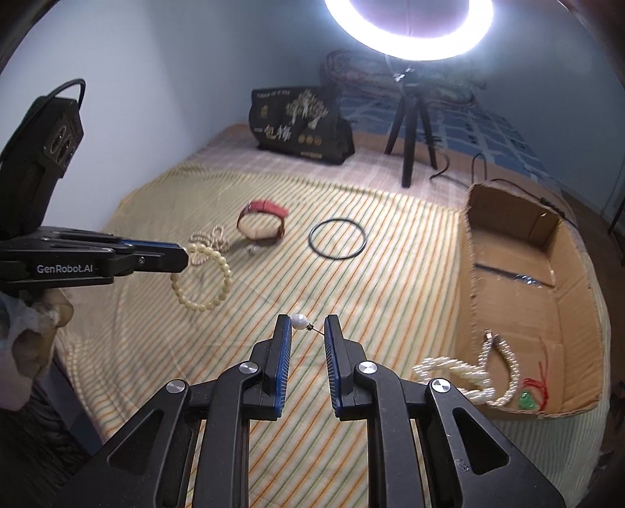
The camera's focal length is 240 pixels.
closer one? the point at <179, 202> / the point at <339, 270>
The point at <339, 270> sits closer.
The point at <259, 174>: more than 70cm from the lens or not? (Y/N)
N
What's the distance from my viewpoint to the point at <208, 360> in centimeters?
It's 20.2cm away.
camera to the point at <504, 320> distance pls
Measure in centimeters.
Its depth is about 18.0cm.
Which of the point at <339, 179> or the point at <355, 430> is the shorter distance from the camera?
It's the point at <355, 430>.
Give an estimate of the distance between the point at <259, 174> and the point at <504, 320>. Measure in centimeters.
It's about 43.3cm.
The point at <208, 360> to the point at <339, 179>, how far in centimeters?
Roughly 32.6cm.
